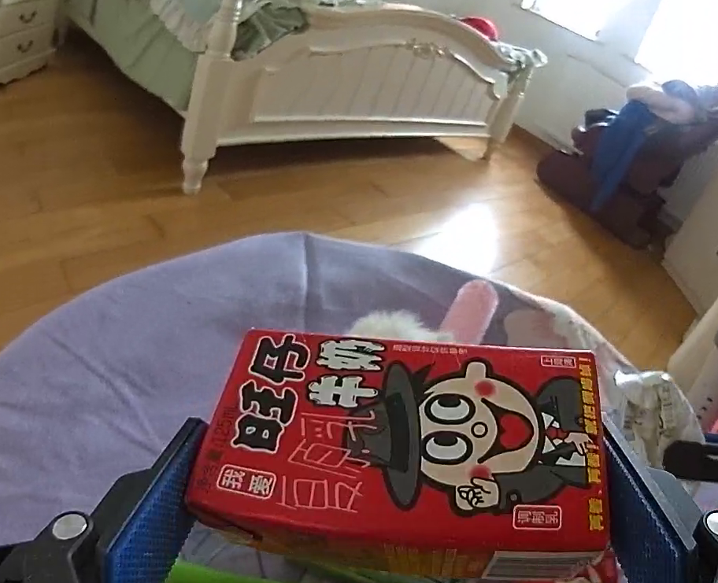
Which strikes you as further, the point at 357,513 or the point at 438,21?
the point at 438,21

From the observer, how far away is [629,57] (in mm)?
2621

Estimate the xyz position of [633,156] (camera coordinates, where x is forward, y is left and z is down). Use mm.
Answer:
(2148, -1396, -706)

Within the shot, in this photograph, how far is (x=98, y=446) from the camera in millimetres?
195

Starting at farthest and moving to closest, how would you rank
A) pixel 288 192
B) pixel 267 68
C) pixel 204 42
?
pixel 288 192
pixel 267 68
pixel 204 42

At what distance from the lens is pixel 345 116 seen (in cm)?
170.2

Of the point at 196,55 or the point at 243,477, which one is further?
the point at 196,55

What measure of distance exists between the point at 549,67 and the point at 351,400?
11.877 feet

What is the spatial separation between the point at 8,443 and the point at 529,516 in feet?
0.71

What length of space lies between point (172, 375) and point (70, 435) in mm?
66

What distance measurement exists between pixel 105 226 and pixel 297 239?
1.03 metres

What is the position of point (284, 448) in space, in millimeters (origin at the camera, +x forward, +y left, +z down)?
(97, 16, 33)

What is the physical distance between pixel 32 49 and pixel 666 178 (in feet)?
11.60

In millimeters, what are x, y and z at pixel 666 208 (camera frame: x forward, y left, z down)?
(2553, -1891, -529)

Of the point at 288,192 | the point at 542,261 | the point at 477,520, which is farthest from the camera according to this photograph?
the point at 542,261

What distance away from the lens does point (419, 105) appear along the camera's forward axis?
1951 millimetres

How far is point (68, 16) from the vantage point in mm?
2062

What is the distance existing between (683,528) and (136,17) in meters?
2.01

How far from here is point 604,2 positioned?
104.98 inches

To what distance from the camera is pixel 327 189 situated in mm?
1688

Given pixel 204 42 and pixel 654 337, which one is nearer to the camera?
pixel 204 42

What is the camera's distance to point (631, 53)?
8.569 feet

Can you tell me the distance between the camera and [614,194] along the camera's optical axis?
2326 mm
